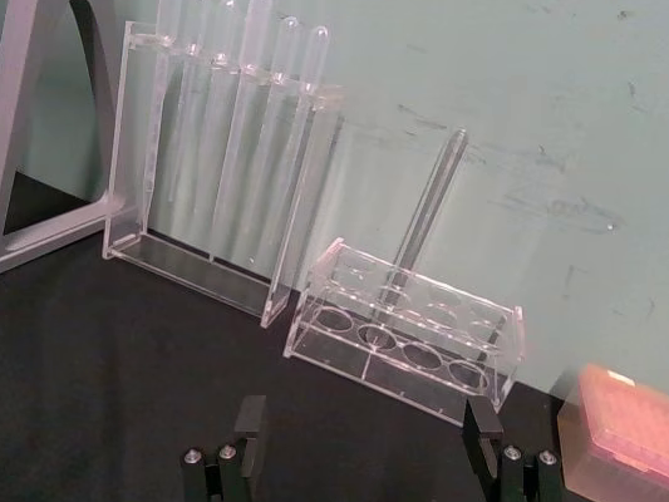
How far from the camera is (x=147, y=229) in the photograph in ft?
1.542

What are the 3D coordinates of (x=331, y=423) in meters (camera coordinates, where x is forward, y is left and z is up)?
(0.320, 0.002, -0.112)

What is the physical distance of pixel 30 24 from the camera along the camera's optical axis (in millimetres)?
315

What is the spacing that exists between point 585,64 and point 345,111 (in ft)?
0.564

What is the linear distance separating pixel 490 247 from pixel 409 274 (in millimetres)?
68

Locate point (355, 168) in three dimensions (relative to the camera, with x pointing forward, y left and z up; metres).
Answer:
(0.403, -0.018, 0.067)

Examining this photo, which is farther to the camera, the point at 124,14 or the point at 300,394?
the point at 124,14

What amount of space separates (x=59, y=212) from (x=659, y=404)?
0.523 metres

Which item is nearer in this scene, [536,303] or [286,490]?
[286,490]

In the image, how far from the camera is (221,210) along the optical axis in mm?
444

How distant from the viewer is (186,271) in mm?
425

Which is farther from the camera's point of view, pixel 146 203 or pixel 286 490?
pixel 146 203

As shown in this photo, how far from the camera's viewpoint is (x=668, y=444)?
0.307 m

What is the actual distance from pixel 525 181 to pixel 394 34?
14.4cm

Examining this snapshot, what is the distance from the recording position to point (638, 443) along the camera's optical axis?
0.985 feet

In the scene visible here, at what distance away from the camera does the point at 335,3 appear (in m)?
0.365

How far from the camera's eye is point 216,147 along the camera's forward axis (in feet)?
1.380

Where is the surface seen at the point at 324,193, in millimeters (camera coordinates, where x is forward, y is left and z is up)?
(419, 8, 48)

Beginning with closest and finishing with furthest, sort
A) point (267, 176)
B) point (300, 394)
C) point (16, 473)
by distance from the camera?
1. point (16, 473)
2. point (300, 394)
3. point (267, 176)

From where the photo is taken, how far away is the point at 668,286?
1.176ft

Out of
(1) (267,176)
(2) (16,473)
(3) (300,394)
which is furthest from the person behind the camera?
(1) (267,176)

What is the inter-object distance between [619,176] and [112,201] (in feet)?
1.262

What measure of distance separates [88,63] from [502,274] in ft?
1.201
